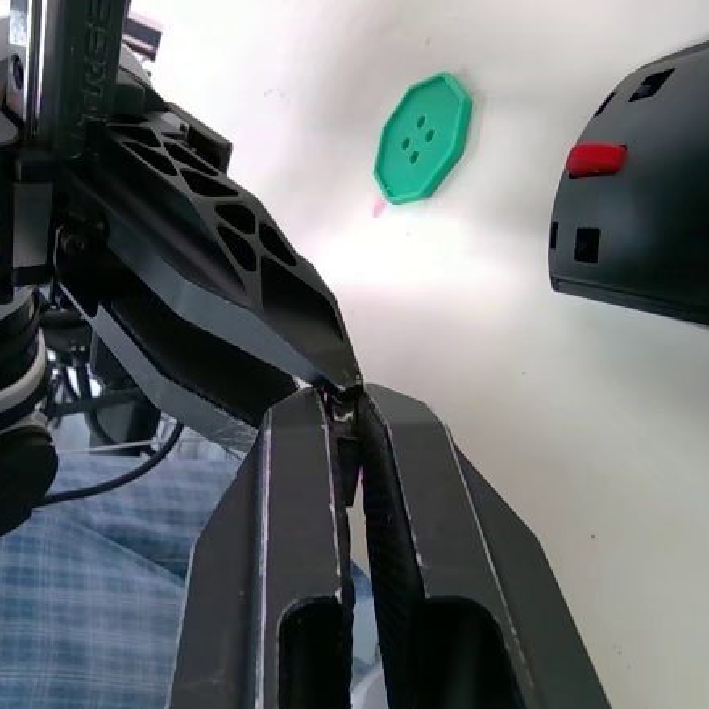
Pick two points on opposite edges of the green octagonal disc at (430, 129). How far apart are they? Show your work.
True span ≈ 4.7 cm
Opposite edges: (385, 197), (460, 85)
Span in pixels = √((460 - 385)² + (197 - 85)²) = 135 px
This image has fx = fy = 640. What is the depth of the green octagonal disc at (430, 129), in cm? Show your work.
Depth = focal length × true span / span in pixels = 640 × 4.7 / 135 = 22.3 cm
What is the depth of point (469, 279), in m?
0.208
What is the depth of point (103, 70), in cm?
11.8
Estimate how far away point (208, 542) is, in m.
0.066
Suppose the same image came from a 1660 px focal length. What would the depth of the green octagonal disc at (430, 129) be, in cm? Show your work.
Depth = focal length × true span / span in pixels = 1660 × 4.7 / 135 = 57.8 cm
